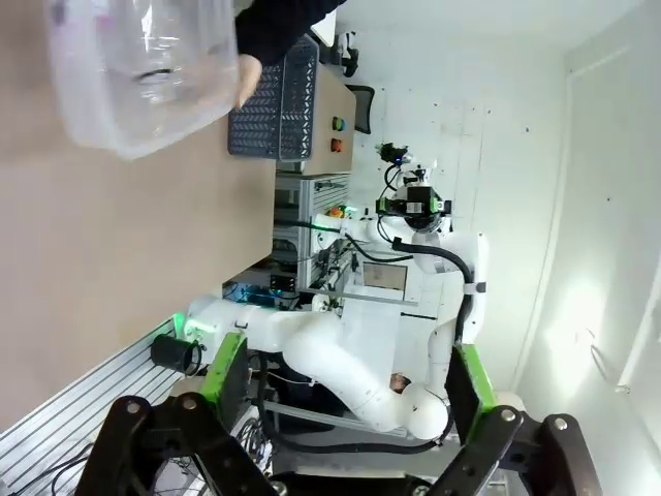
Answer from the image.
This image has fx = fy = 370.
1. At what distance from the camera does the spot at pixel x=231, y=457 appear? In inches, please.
3.0 inches
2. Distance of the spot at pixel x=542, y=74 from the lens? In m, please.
2.825 metres
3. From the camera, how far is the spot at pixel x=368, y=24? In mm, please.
3243 millimetres
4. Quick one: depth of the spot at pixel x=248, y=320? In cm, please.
91.3 centimetres
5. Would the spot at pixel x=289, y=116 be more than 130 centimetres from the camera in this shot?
no
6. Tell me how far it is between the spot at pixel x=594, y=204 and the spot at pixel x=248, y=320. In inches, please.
109.0 inches
